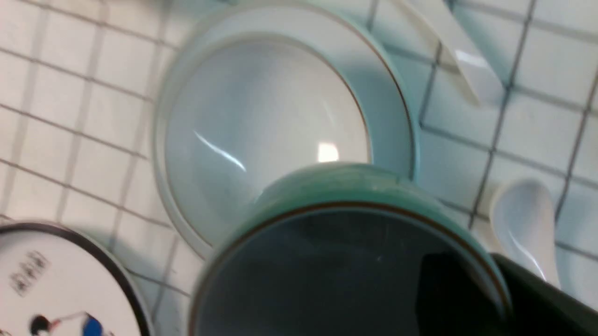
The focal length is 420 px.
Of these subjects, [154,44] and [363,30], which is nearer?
[363,30]

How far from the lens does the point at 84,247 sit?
0.293m

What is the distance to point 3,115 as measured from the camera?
325 mm

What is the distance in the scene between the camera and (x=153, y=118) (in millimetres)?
301

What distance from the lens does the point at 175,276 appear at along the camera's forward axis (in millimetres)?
306

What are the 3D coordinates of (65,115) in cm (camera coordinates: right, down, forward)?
(-18.0, -4.5, 31.7)

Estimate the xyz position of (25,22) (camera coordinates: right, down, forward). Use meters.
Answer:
(-0.211, -0.115, 0.317)

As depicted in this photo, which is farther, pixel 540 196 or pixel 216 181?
pixel 216 181

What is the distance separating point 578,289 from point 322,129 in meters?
0.189

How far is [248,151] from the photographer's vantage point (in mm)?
285

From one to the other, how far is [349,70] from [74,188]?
0.221 meters

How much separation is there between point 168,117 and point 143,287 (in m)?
0.126

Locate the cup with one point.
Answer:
(336, 187)

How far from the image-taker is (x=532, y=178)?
24.3 cm

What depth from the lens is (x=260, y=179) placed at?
0.284 metres

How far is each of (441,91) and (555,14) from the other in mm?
81

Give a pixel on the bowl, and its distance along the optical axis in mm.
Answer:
(261,130), 282 mm

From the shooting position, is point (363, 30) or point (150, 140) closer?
point (363, 30)

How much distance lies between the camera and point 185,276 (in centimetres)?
30.5
